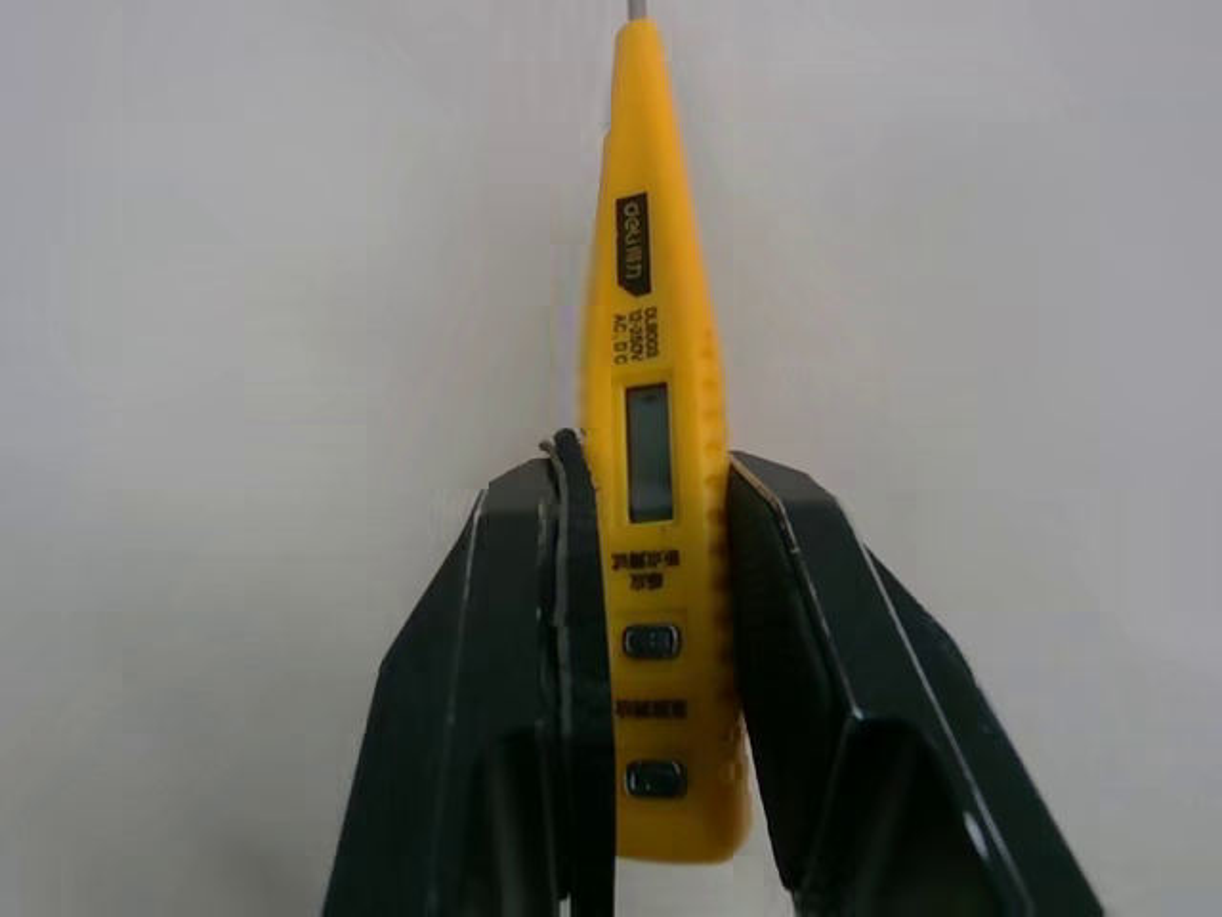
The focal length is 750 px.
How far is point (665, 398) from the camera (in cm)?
9.0
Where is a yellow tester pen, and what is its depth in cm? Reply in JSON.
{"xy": [652, 396], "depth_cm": 9.0}
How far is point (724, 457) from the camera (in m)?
0.089
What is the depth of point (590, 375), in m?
0.093
